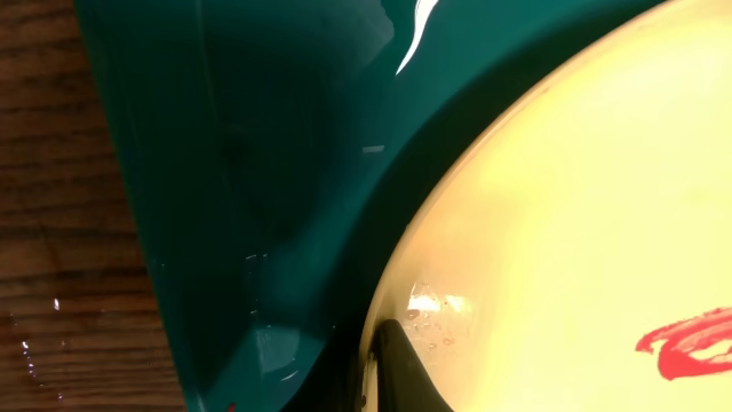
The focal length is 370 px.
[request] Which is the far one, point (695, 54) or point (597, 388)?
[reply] Point (597, 388)
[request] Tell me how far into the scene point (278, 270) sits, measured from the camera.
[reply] 9.1 centimetres
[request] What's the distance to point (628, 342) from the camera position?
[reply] 11.0 centimetres
